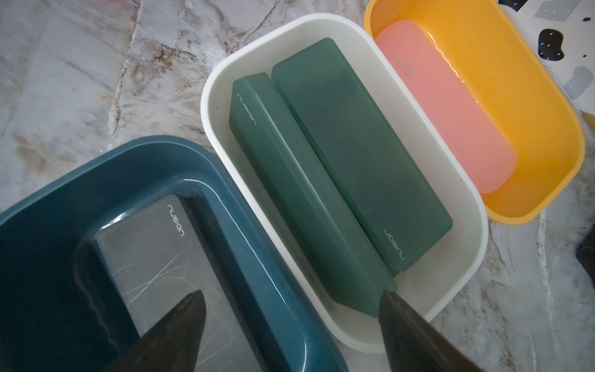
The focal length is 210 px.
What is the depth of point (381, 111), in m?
0.206
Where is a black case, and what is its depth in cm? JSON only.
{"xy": [155, 250], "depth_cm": 16.8}
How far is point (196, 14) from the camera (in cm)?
23.8
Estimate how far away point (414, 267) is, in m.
0.196
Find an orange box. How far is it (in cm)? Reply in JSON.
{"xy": [531, 96], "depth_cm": 23.0}
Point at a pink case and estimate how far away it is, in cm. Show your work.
Position in the image: (444, 106)
Endpoints: (393, 23), (504, 182)
Size in the image = sqrt((504 - 393)^2 + (182 - 23)^2) = 194 px
Physical size ≈ 21.7 cm
Depth = focal length * physical size / size in the image = 210 * 21.7 / 194 = 23.5 cm
